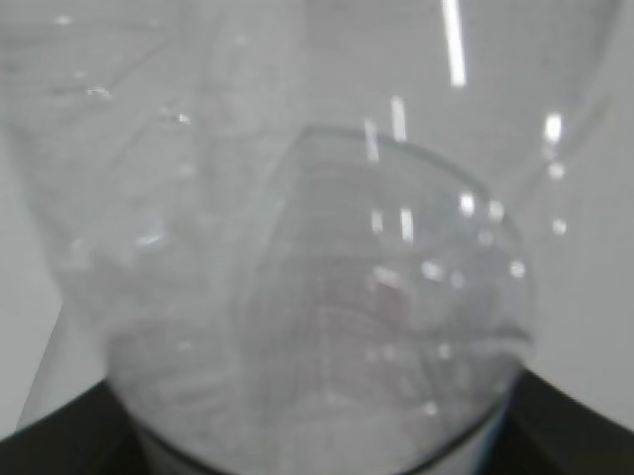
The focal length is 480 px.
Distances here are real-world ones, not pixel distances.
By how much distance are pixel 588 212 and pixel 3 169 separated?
1.518 feet

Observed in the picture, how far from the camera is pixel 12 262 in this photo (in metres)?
0.41

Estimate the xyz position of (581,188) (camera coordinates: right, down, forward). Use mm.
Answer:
(196, -23, 366)

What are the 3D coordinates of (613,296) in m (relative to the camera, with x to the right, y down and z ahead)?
(0.204, 0.053, 0.339)

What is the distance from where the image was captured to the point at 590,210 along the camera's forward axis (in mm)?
360

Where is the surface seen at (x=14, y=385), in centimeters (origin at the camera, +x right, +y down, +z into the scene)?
(-25.4, 13.8, 40.8)

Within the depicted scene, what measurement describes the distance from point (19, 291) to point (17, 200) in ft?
0.26

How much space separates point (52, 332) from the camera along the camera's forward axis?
0.47 meters

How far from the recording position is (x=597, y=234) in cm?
35.4

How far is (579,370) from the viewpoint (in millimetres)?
329

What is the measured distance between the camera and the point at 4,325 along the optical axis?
0.40m

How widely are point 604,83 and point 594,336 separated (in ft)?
0.66

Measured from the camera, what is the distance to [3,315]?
39.8 centimetres

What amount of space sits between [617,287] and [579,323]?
0.124 ft

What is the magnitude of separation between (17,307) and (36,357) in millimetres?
55

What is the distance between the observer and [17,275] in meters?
0.42

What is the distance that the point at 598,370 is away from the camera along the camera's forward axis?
1.075 ft
